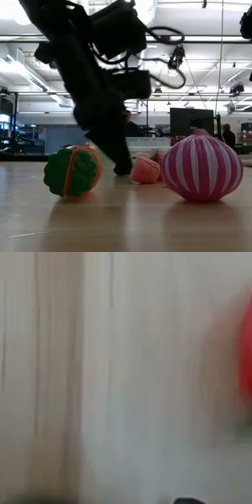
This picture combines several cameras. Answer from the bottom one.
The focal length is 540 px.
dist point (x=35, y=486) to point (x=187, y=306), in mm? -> ~50 millimeters
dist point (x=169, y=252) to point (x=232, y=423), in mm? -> ~39 millimeters
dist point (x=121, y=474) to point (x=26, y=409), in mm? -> ~24 millimeters
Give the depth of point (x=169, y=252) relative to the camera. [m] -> ~0.125 meters
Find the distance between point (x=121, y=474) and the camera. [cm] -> ~11.1 centimeters
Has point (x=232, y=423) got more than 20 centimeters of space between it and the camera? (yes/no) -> No
